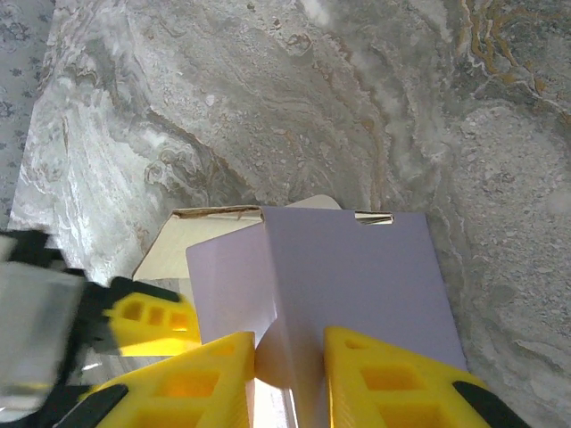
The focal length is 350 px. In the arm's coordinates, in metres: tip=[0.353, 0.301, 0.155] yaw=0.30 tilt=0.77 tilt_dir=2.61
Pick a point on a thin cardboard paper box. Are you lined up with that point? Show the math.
Thin cardboard paper box: pixel (357, 267)
Where the gripper would land, going straight down: (290, 346)
Offset right in the picture ~ 0.005 m
Offset up in the picture ~ 0.018 m
Picture right, in the arm's axes = (cos(yaw), sin(yaw)) = (cos(0.30), sin(0.30)) = (0.955, 0.296)
Picture up, in the arm's axes = (-sin(yaw), cos(yaw)) = (-0.296, 0.955)
Move = offset right * picture right + offset up * picture up = 0.005 * (0.955, 0.296) + 0.018 * (-0.296, 0.955) = (-0.001, 0.019) m
Goal = tip + move = (0.353, 0.301) + (-0.001, 0.019) = (0.352, 0.320) m
Length of the move = sqrt((-0.001)**2 + 0.019**2) = 0.019 m
Lined up (within 0.02 m)? 0.019 < 0.02, so yes
